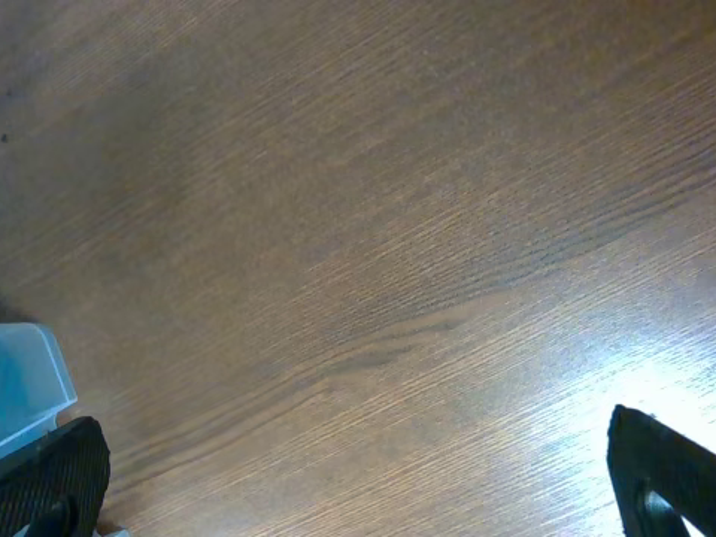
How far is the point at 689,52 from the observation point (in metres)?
0.318

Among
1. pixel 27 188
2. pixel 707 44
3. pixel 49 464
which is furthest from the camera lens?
pixel 27 188

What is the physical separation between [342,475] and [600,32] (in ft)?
1.130

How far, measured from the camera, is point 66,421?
0.352 metres

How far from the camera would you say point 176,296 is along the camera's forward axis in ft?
1.132

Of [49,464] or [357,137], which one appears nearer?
[49,464]

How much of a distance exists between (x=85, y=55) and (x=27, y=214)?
12.7cm

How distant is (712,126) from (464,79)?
15.9cm

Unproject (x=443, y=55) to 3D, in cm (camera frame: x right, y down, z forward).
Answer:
(5.8, -14.4, 32.9)

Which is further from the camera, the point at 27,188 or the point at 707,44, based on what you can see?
the point at 27,188

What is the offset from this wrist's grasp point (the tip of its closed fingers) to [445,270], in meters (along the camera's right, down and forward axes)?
(0.063, -0.033, 0.236)

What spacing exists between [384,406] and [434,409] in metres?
0.034

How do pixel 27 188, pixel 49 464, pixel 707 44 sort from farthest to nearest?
1. pixel 27 188
2. pixel 707 44
3. pixel 49 464

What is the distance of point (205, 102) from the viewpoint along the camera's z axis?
0.342m

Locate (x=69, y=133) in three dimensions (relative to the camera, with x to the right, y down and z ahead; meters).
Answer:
(-0.216, -0.101, 0.350)

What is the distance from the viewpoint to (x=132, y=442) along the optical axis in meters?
0.349

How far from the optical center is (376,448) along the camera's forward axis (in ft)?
1.102

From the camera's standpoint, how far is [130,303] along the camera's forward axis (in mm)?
348

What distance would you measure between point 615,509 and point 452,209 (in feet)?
0.846

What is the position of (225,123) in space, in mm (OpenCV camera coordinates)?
(-95, -104, 341)

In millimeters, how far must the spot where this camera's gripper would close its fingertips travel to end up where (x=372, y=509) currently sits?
276

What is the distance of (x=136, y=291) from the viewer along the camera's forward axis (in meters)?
0.347

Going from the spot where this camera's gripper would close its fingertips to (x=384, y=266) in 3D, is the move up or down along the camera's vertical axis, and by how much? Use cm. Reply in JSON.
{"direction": "up", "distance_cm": 3.6}

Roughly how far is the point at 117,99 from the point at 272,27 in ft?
0.413

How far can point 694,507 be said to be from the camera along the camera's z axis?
71 millimetres

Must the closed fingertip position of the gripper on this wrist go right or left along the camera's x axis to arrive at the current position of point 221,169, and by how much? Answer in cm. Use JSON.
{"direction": "left", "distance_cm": 9.3}
